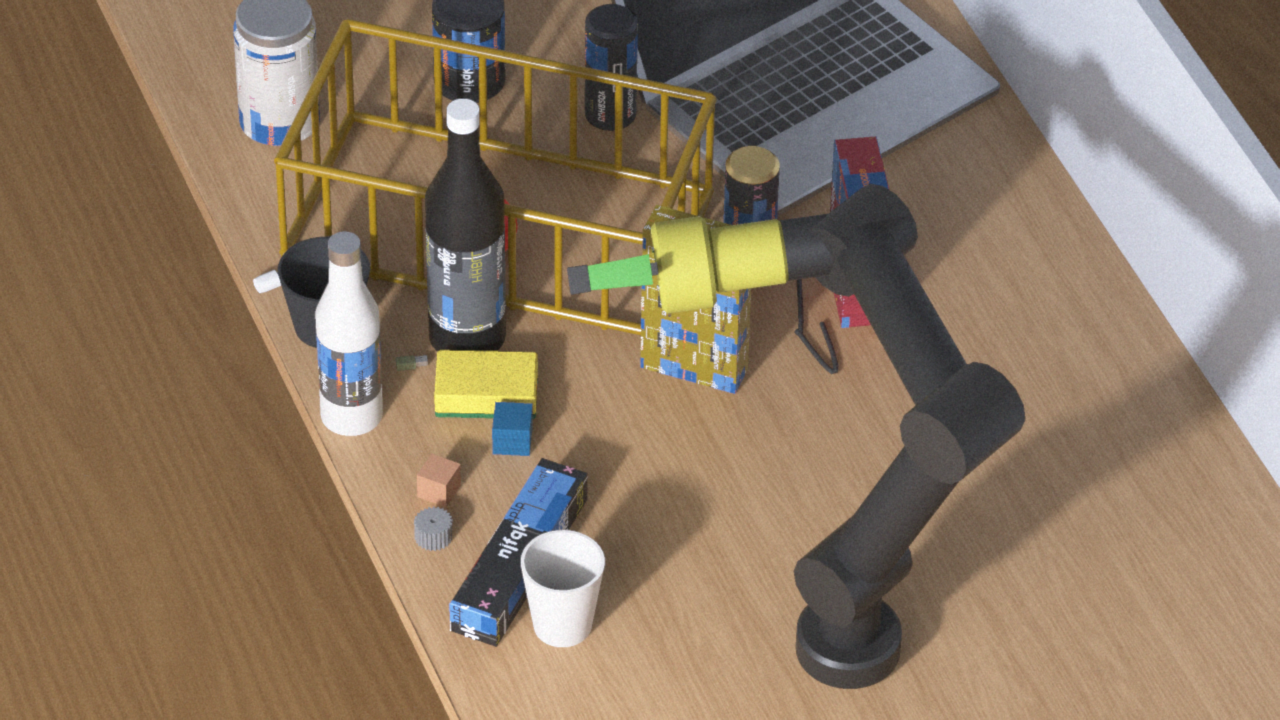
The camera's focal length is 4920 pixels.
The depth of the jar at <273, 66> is 4.92m.
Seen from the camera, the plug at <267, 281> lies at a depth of 4.86m.
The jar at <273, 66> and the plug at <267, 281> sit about 0.23m from each other.
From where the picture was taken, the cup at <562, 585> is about 4.57m away.
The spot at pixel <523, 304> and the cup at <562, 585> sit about 0.38m from each other.
